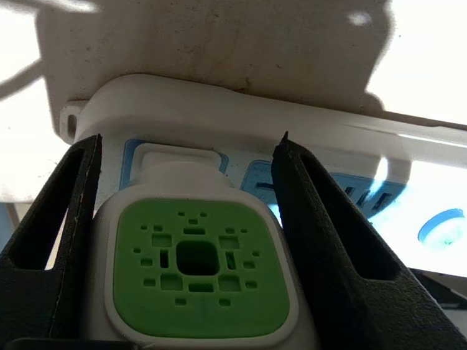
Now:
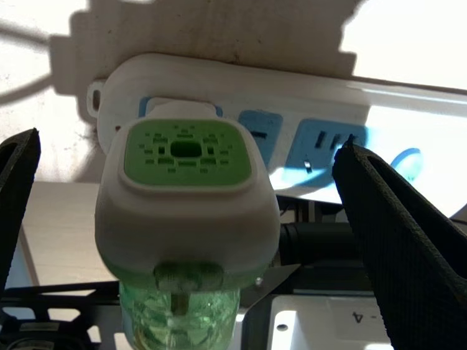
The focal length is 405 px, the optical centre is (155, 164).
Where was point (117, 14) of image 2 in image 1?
[97, 27]
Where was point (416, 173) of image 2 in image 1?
[455, 238]
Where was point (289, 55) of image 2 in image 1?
[313, 82]
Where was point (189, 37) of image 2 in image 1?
[190, 57]
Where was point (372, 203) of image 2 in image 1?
on the gripper
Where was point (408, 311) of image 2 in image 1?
on the gripper
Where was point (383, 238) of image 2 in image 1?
on the gripper
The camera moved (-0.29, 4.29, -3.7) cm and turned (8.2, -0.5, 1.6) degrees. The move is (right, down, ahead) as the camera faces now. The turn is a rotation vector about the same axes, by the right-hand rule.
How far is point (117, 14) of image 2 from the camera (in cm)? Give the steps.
In image 1: (97, 27)
Lens distortion: small
Without the rotation = (97, 27) rotated by (-8.2, 0.5, -1.6) degrees = (100, 91)
Shift in y = 91 - 14 = 77 px
Pixels from centre = 91 - 164 = -73 px
Depth = (focal length × move down - pixels from centre × move ahead) / shift = (405 × 4.29 - (-73) × (-3.7)) / 77 = (1737.45 - 270.1) / 77 = 1467.35 / 77 = 19.1 cm
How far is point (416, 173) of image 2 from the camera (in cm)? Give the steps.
In image 1: (455, 238)
Lens distortion: small
Without the rotation = (455, 238) rotated by (-8.2, 0.5, -1.6) degrees = (474, 292)
Shift in y = 292 - 173 = 119 px
Pixels from centre = 292 - 164 = 128 px
Depth = (focal length × move down - pixels from centre × move ahead) / shift = (405 × 4.29 - 128 × (-3.7)) / 119 = (1737.45 - (-473.6)) / 119 = 2211.05 / 119 = 18.6 cm
